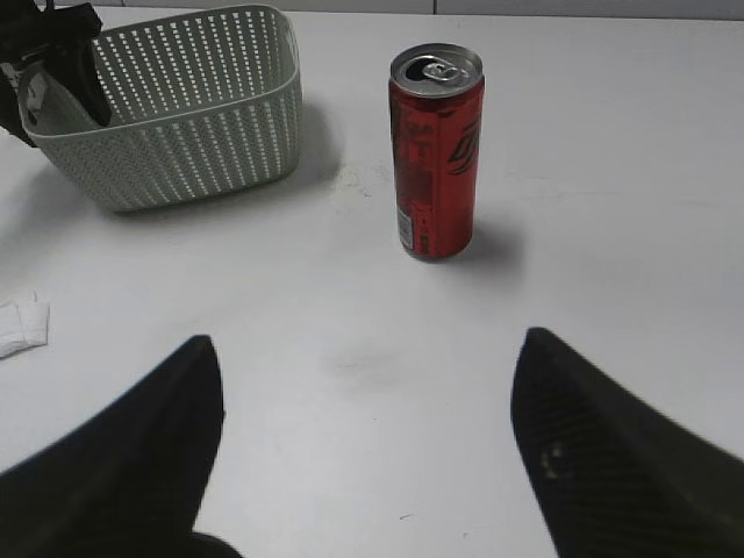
[INFO] the can seen at (436, 152) distance from lens: 32.3 centimetres
[INFO] the can seen at (436, 152) left-right offset: right by 4.2 centimetres
